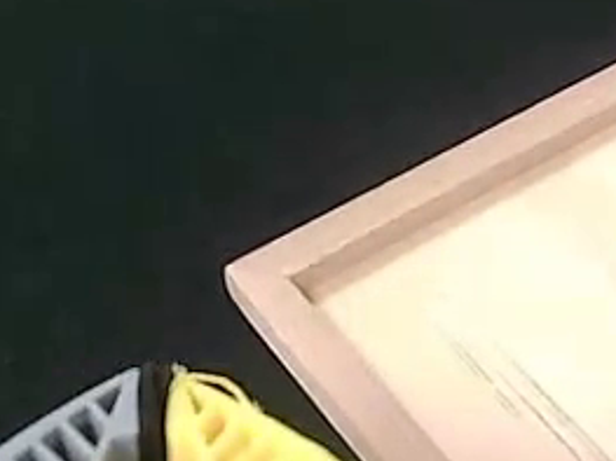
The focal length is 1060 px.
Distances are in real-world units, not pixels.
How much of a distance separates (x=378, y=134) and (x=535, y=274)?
0.164ft

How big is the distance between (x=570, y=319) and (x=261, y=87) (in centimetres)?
9.3

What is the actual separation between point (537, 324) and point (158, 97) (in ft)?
0.347

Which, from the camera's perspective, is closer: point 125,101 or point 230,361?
point 230,361

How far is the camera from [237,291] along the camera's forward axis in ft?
0.717

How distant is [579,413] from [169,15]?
14.6 centimetres

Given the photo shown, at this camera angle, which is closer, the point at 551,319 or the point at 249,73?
the point at 551,319

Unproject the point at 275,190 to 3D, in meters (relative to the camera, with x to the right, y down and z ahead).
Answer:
(-0.007, -0.009, 0.240)

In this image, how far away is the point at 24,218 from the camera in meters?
0.240

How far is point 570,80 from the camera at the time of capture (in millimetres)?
253

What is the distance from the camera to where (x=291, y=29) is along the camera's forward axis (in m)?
0.272

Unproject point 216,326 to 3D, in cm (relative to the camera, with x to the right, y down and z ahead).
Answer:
(-1.9, 2.0, 22.0)

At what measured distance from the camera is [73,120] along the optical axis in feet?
0.840

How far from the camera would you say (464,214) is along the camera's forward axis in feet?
0.761

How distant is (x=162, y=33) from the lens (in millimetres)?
273

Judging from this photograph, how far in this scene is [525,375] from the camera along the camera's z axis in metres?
0.209

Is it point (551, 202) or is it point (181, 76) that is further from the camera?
point (181, 76)
